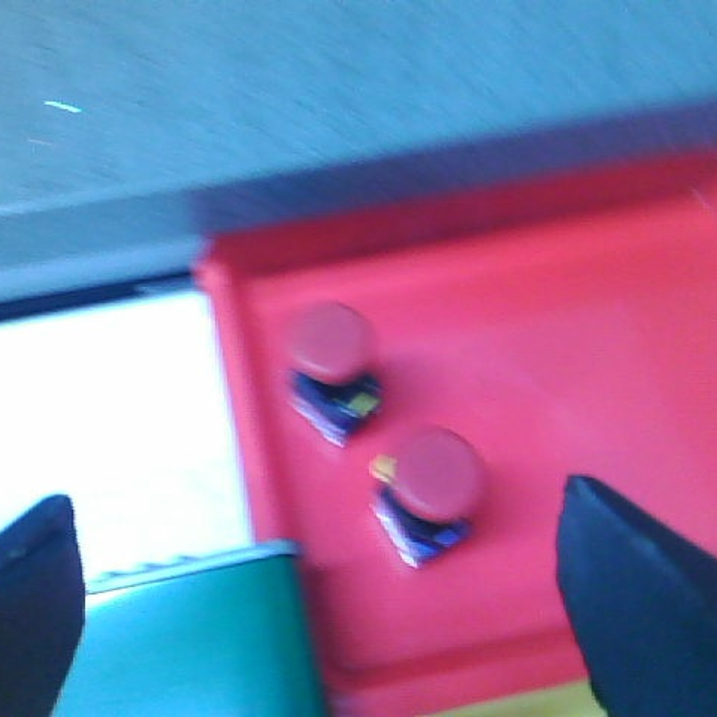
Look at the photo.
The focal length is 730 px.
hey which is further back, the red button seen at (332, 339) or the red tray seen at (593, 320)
The red tray.
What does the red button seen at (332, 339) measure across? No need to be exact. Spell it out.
Four centimetres.
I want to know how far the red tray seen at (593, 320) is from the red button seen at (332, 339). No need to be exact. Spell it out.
Seventeen centimetres.
